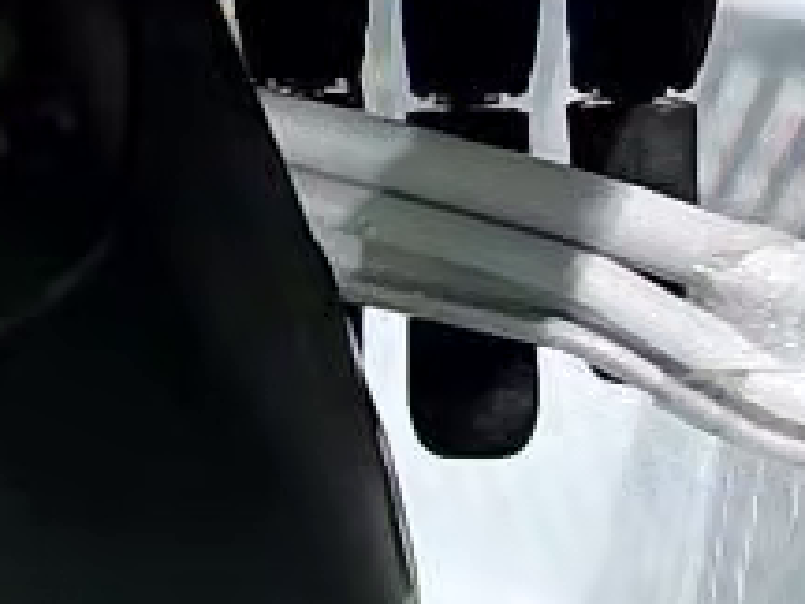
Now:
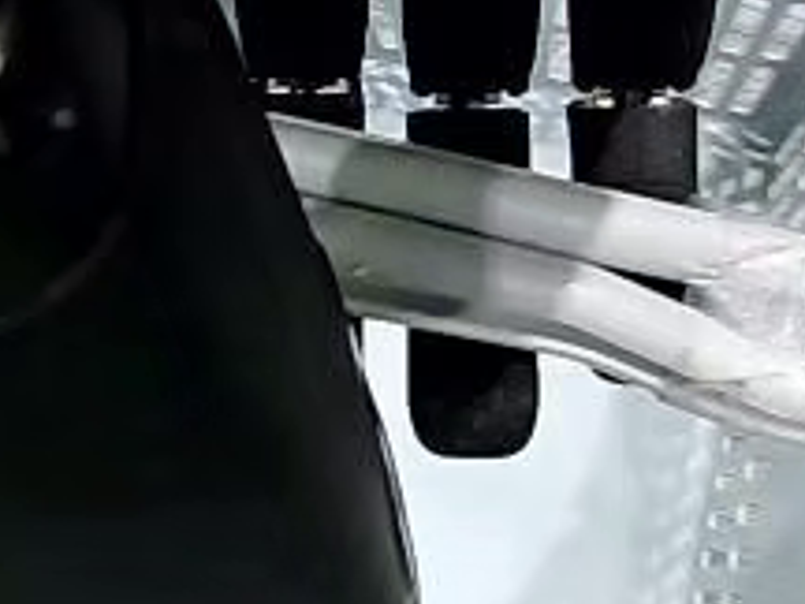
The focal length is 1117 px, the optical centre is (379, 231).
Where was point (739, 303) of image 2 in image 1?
moved
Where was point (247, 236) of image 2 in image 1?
on the gripper
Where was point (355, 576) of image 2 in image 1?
on the gripper
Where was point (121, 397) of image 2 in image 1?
on the gripper
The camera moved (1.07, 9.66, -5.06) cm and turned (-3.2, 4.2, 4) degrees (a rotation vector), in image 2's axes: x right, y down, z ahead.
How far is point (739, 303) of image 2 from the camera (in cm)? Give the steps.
Same point in image 1: it moved, so can't triangulate
Estimated depth ≈ 8.8 cm
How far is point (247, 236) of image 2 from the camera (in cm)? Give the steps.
Same point in image 1: it moves with the camera, so can't triangulate
Estimated depth ≈ 6.8 cm
